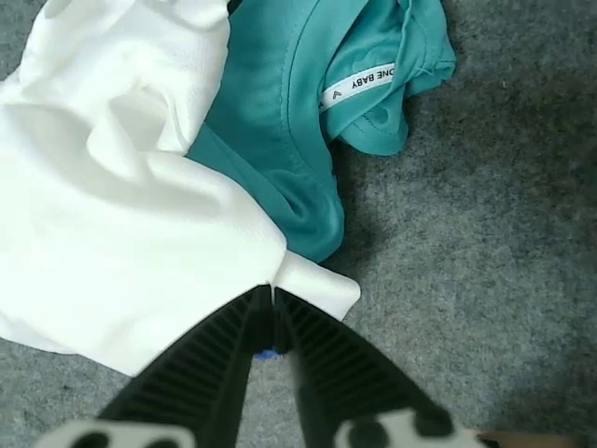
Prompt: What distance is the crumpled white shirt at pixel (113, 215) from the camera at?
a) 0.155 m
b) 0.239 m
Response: a

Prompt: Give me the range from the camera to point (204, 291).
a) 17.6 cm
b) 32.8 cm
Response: a

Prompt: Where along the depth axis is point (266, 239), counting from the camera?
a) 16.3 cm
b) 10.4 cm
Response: a

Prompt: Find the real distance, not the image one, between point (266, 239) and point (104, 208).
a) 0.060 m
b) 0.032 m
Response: a

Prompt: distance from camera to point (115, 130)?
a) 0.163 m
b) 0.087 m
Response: a

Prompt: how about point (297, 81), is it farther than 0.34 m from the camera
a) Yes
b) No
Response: b

